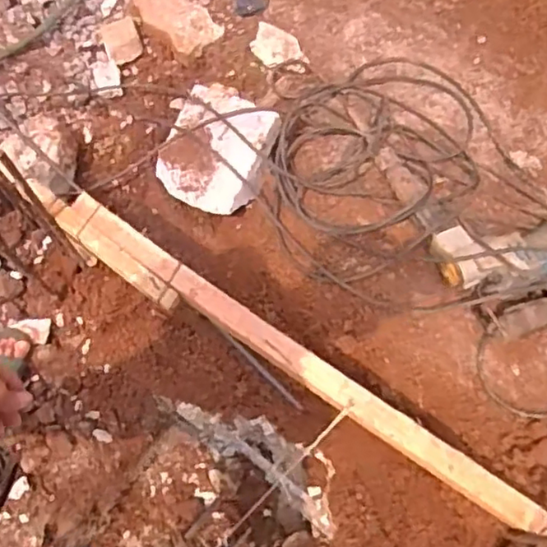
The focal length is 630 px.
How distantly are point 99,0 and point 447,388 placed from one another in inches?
41.84

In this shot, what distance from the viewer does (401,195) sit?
116.2 centimetres

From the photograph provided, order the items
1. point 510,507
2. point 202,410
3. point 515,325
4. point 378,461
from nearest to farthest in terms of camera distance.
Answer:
1. point 510,507
2. point 515,325
3. point 378,461
4. point 202,410

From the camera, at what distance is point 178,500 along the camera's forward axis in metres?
1.49

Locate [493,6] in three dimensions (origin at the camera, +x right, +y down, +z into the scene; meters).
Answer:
(0.435, -0.543, 1.296)

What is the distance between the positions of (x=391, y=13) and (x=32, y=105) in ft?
2.56

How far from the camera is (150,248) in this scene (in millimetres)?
1000

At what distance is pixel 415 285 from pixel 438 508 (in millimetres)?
343

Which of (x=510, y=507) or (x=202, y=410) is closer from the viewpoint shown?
(x=510, y=507)

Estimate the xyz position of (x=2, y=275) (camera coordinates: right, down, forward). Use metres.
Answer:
(-0.529, 0.003, 1.175)

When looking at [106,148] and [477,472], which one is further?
[106,148]

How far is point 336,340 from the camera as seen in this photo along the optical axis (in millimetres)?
1087

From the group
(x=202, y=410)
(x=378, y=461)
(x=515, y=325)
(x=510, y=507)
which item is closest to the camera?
(x=510, y=507)

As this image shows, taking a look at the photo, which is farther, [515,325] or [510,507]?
[515,325]

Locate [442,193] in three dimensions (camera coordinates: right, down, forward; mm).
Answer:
(305, -152, 1207)

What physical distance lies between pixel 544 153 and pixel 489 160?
102mm

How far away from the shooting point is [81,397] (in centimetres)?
127.5

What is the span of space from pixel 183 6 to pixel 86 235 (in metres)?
0.63

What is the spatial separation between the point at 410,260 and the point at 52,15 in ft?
3.03

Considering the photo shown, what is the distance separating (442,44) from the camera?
1291 millimetres

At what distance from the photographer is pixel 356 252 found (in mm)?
1152

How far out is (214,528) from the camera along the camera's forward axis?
4.792ft

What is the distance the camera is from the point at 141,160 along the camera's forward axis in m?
1.24
